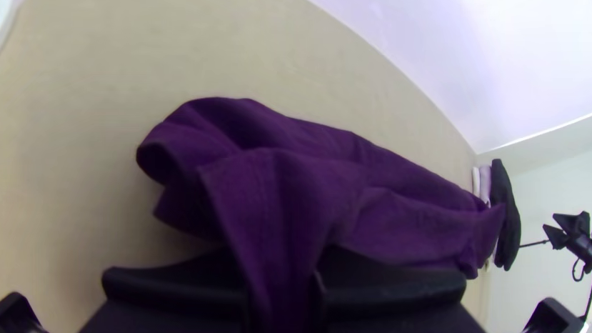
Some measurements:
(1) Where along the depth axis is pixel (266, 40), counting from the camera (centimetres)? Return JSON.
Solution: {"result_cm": 18.4}
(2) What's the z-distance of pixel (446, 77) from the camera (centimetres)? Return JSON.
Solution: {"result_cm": 49.1}
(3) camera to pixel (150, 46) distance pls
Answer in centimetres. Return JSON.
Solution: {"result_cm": 12.0}
